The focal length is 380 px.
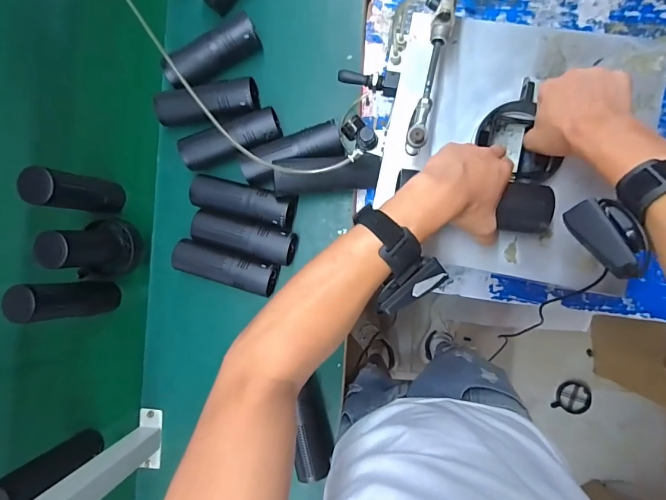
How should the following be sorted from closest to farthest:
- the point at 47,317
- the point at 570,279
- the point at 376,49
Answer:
the point at 570,279 < the point at 47,317 < the point at 376,49

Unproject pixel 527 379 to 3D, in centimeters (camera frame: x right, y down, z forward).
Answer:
(64.8, 43.3, 125.9)

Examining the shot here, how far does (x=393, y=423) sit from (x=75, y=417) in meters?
0.59

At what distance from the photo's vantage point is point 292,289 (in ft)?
1.02

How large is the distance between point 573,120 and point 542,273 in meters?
0.17

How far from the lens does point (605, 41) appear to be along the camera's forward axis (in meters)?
0.45

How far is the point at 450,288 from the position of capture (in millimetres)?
613

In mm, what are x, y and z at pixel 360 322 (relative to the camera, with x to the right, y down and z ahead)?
(90, 240, 1247)

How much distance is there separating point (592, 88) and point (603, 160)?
0.09 meters

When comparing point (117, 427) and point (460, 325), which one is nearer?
point (117, 427)

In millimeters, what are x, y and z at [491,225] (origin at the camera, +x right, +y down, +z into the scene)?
(160, -24, 382)

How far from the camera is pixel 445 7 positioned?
0.39m

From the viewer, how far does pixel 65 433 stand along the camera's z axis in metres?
0.67

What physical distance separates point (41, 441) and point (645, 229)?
89.3cm

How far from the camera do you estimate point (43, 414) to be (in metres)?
0.65

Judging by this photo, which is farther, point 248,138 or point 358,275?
point 248,138

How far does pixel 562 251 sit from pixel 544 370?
3.280 feet

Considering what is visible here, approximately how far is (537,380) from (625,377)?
243mm

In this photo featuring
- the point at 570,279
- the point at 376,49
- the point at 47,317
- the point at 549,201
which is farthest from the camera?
the point at 376,49

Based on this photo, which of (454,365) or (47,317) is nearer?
(47,317)

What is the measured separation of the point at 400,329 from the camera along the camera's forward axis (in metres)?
1.35

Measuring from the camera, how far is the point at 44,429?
0.65 meters

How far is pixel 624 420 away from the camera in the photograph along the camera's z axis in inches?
46.27
